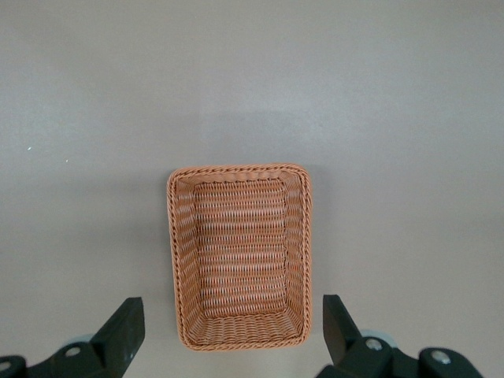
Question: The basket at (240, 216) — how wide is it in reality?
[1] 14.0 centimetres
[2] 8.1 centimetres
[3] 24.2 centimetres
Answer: [3] 24.2 centimetres

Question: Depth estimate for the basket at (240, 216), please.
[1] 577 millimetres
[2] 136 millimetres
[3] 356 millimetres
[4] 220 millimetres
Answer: [1] 577 millimetres

